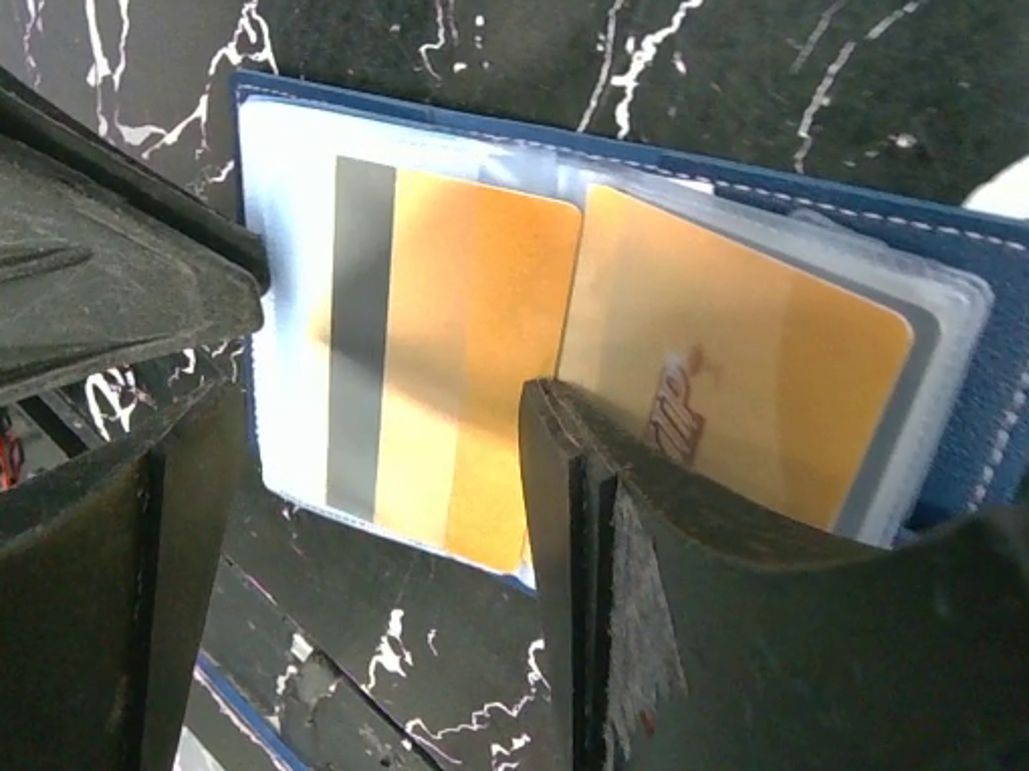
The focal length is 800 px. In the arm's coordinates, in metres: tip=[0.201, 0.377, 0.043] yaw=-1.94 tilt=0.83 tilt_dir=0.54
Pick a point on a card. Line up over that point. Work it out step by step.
Card: at (755, 370)
Going straight down, the gripper lands at: (430, 362)
Error right in the image ≈ 0.061 m
Error up in the image ≈ 0.019 m
Image right, in the arm's axes = (cos(yaw), sin(yaw)) = (cos(-1.94), sin(-1.94)) = (-0.361, -0.933)
Image up, in the arm's axes = (-sin(yaw), cos(yaw)) = (0.933, -0.361)
Move = error right · image right + error up · image up = 0.061 · (-0.361, -0.933) + 0.019 · (0.933, -0.361) = (-0.004, -0.064) m
Target = tip + move = (0.201, 0.377) + (-0.004, -0.064) = (0.197, 0.313) m
Distance to move = √((-0.004)² + (-0.064)²) = 0.064 m
Already lined up (within 0.02 m)? 0.064 ≥ 0.02, so no
